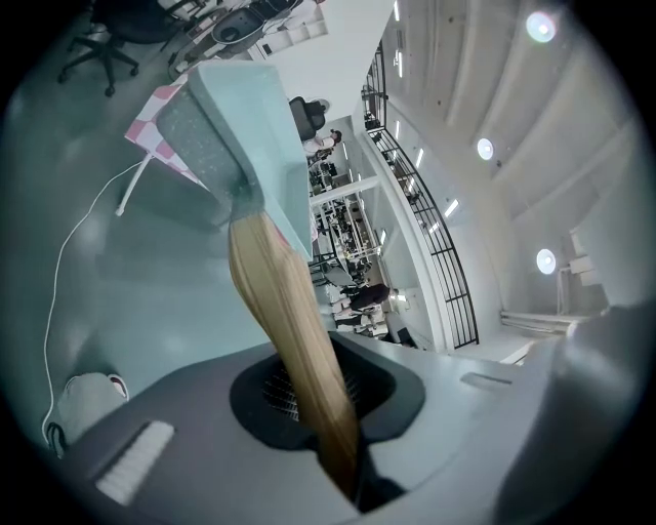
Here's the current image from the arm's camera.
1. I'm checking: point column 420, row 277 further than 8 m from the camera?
nope
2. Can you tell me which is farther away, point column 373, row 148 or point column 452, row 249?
point column 373, row 148
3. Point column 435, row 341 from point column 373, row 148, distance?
roughly 6.13 m
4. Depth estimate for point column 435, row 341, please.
roughly 3.16 m
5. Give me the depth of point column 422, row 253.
roughly 3.49 m
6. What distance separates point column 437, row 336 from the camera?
roughly 3.16 m
